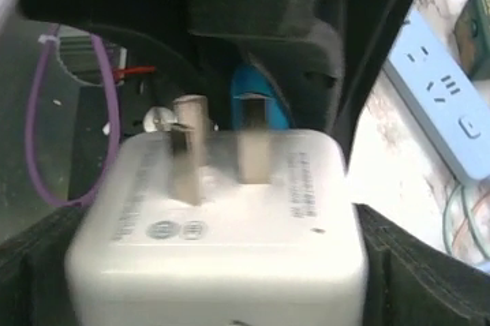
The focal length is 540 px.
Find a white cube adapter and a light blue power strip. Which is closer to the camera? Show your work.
White cube adapter: at (220, 278), depth ≈ 9.6 cm
Light blue power strip: at (452, 108), depth ≈ 40.9 cm
Comparison: 9.6 < 40.9
Closer to the camera: white cube adapter
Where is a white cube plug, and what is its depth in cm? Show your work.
Pixel: (220, 306)
Endpoints: (67, 273), (366, 277)
Span in the image = √((366 − 67)² + (277 − 273)²) = 299 px
Physical span ≈ 5.6 cm
Distance = focal length × physical span ÷ span in the image = 540 × 5.6 ÷ 299 = 10.1 cm
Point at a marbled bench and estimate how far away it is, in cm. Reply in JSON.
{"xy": [411, 183], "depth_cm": 42.7}
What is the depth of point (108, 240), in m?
0.102
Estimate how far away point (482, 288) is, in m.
0.084
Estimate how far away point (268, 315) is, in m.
0.098
